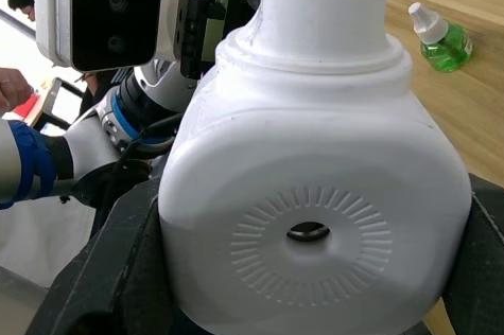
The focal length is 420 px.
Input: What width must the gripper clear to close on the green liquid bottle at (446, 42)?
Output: 3.6 cm
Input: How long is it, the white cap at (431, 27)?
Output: 4.3 cm
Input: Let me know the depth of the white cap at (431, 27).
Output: 38.4 cm
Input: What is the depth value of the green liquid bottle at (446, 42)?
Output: 39.3 cm
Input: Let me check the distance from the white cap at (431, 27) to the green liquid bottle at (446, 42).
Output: 2.3 cm
